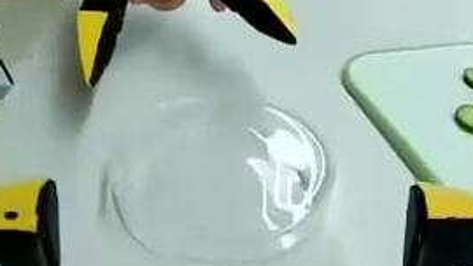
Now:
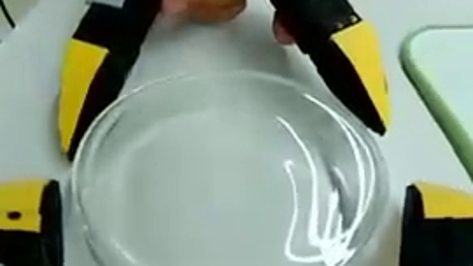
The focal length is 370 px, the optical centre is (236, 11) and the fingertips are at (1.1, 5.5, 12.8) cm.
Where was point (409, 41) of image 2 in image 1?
[349, 64]
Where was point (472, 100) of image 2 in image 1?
[402, 106]
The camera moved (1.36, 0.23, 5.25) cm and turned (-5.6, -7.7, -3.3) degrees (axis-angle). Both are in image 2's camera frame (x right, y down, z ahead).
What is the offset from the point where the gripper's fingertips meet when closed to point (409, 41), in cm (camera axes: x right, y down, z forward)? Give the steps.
Match in image 1: (349, 64)
Lens distortion: too large to triangulate
Depth by eye ≈ 22.4 cm
Right of the camera ≈ 11.3 cm
Down from the camera ≈ 2.0 cm
Offset = (right, down, depth) - fingertips = (11.3, 2.0, 22.4) - (1.1, 5.5, 12.8) = (10.2, -3.5, 9.6) cm
If I closed now, would that point be between the fingertips? no
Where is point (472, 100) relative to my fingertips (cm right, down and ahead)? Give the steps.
Match in image 1: (402, 106)
Lens distortion: too large to triangulate
Depth by eye ≈ 16.2 cm
Right of the camera ≈ 12.4 cm
Down from the camera ≈ 4.7 cm
Offset = (right, down, depth) - fingertips = (12.4, 4.7, 16.2) - (1.1, 5.5, 12.8) = (11.3, -0.8, 3.4) cm
If I closed now, would that point be between the fingertips? no
